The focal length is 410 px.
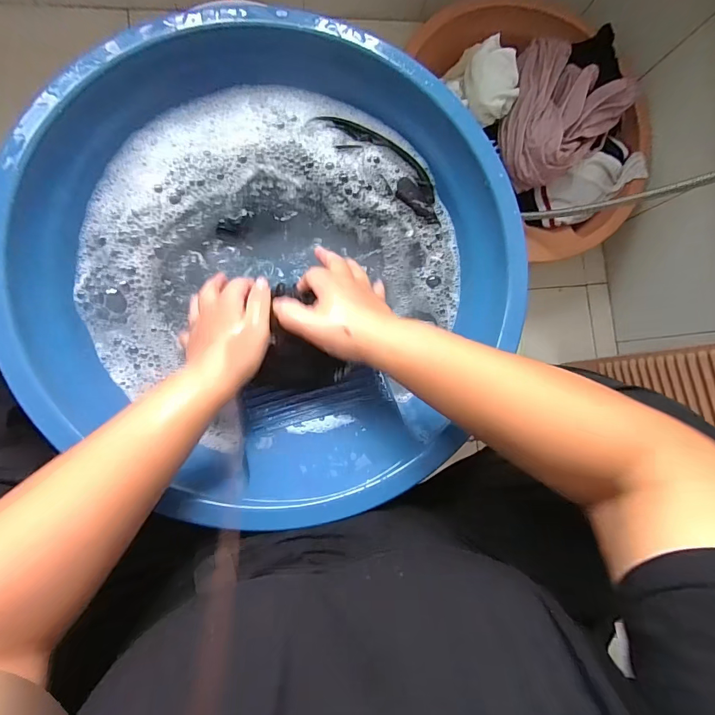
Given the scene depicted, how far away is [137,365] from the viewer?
1.377 ft

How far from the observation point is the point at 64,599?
0.759ft

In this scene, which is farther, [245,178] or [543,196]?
[543,196]

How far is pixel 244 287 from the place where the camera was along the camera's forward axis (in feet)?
1.252

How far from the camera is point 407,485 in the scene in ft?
1.211

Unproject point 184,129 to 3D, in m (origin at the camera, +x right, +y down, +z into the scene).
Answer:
(-0.184, -0.242, 0.432)

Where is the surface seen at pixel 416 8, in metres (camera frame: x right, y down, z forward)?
(0.123, -0.720, 0.838)

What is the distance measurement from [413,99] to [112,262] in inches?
14.08

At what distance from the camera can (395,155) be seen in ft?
1.537

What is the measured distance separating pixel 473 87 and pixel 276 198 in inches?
18.36

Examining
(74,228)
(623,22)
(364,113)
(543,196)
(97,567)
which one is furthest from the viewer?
(623,22)

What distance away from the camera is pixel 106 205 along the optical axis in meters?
0.420

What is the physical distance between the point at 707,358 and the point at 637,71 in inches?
24.32

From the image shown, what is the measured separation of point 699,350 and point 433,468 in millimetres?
499

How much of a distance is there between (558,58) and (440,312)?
56.9 cm

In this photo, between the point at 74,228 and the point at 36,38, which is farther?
the point at 36,38

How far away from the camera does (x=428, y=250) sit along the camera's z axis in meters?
0.470

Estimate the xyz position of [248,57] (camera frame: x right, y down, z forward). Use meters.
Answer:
(-0.114, -0.313, 0.423)

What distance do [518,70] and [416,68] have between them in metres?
0.417

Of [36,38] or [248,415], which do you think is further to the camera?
[36,38]

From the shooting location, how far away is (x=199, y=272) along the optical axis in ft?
1.460

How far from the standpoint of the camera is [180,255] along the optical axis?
1.438 ft

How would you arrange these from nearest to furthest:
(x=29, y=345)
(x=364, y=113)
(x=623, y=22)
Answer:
(x=29, y=345) < (x=364, y=113) < (x=623, y=22)
